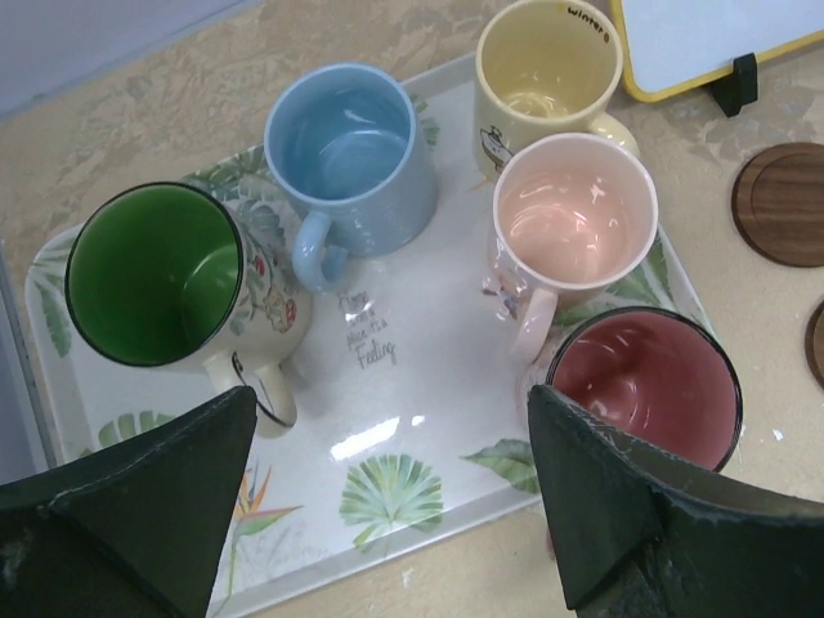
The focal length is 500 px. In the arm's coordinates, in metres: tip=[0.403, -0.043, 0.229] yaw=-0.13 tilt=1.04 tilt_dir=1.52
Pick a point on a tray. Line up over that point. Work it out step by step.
Tray: at (404, 453)
Going straight down, the gripper lands at: (440, 409)
Error right in the picture ≈ -0.024 m
Error up in the picture ≈ -0.030 m
Picture right, in the arm's axes = (cos(yaw), sin(yaw)) = (cos(-0.13), sin(-0.13)) = (0.992, -0.130)
Picture up, in the arm's axes = (-sin(yaw), cos(yaw)) = (0.130, 0.992)
Move = error right × picture right + error up × picture up = -0.024 × (0.992, -0.130) + (-0.030) × (0.130, 0.992) = (-0.028, -0.027) m
Target = tip + move = (0.403, -0.043) + (-0.028, -0.027) = (0.375, -0.070) m
Length of the move = √((-0.028)² + (-0.027)²) = 0.039 m
Lined up before moving (within 0.02 m)? 0.039 ≥ 0.02, so no
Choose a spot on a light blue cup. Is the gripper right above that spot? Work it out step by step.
Light blue cup: at (344, 144)
Going straight down, the gripper lands at: (440, 409)
Error right in the picture ≈ -0.068 m
Error up in the picture ≈ 0.192 m
Picture right, in the arm's axes = (cos(yaw), sin(yaw)) = (cos(-0.13), sin(-0.13)) = (0.992, -0.130)
Picture up, in the arm's axes = (-sin(yaw), cos(yaw)) = (0.130, 0.992)
Move = error right × picture right + error up × picture up = -0.068 × (0.992, -0.130) + 0.192 × (0.130, 0.992) = (-0.042, 0.199) m
Target = tip + move = (0.403, -0.043) + (-0.042, 0.199) = (0.361, 0.156) m
Length of the move = √((-0.042)² + 0.199²) = 0.203 m
Lined up (within 0.02 m)? 0.203 ≥ 0.02, so no
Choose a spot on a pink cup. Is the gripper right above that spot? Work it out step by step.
Pink cup: at (641, 367)
Going straight down, the gripper lands at: (440, 409)
Error right in the picture ≈ 0.127 m
Error up in the picture ≈ 0.025 m
Picture right, in the arm's axes = (cos(yaw), sin(yaw)) = (cos(-0.13), sin(-0.13)) = (0.992, -0.130)
Picture up, in the arm's axes = (-sin(yaw), cos(yaw)) = (0.130, 0.992)
Move = error right × picture right + error up × picture up = 0.127 × (0.992, -0.130) + 0.025 × (0.130, 0.992) = (0.129, 0.008) m
Target = tip + move = (0.403, -0.043) + (0.129, 0.008) = (0.532, -0.035) m
Length of the move = √(0.129² + 0.008²) = 0.129 m
Lined up (within 0.02 m)? 0.129 ≥ 0.02, so no
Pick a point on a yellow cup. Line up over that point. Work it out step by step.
Yellow cup: at (550, 54)
Going straight down, the gripper lands at: (440, 409)
Error right in the picture ≈ 0.077 m
Error up in the picture ≈ 0.221 m
Picture right, in the arm's axes = (cos(yaw), sin(yaw)) = (cos(-0.13), sin(-0.13)) = (0.992, -0.130)
Picture up, in the arm's axes = (-sin(yaw), cos(yaw)) = (0.130, 0.992)
Move = error right × picture right + error up × picture up = 0.077 × (0.992, -0.130) + 0.221 × (0.130, 0.992) = (0.105, 0.209) m
Target = tip + move = (0.403, -0.043) + (0.105, 0.209) = (0.508, 0.166) m
Length of the move = √(0.105² + 0.209²) = 0.234 m
Lined up before moving (within 0.02 m)? 0.234 ≥ 0.02, so no
